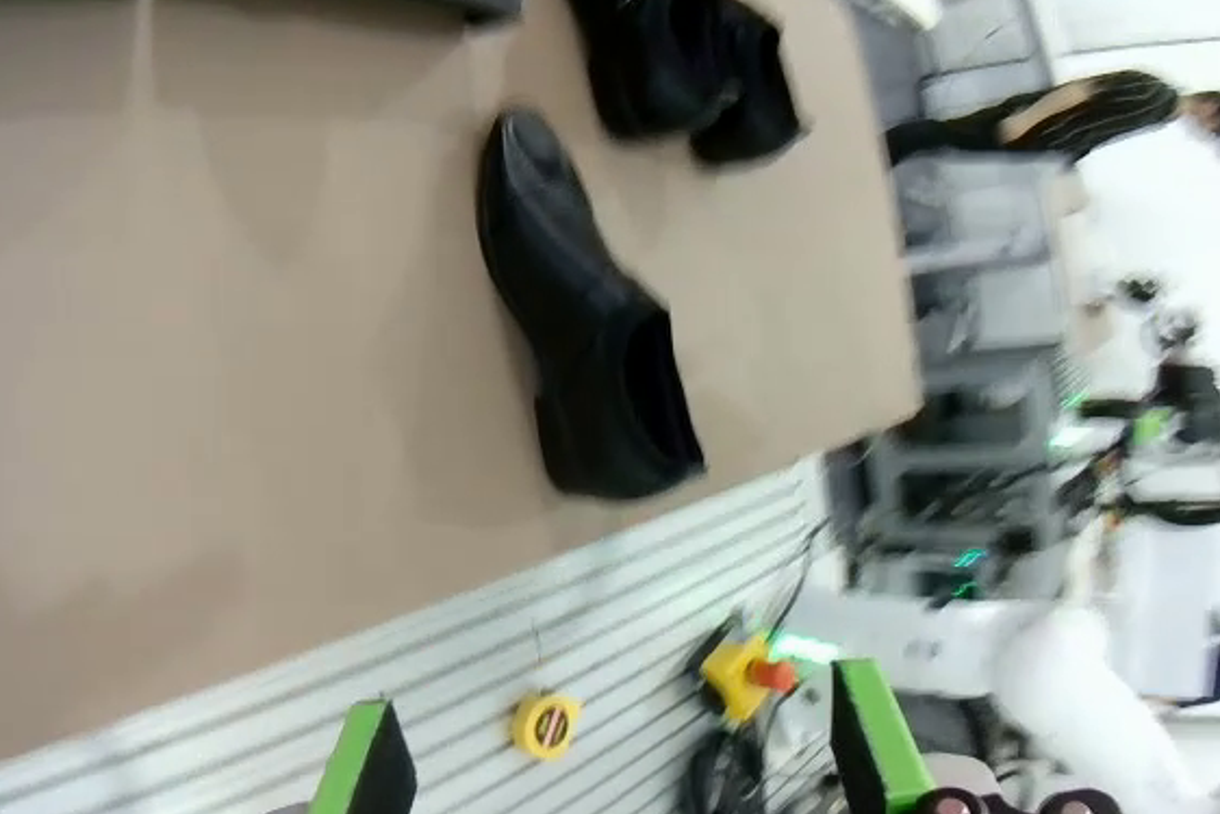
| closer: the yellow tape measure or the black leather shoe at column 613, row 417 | The black leather shoe. |
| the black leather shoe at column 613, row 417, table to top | 9 centimetres. |
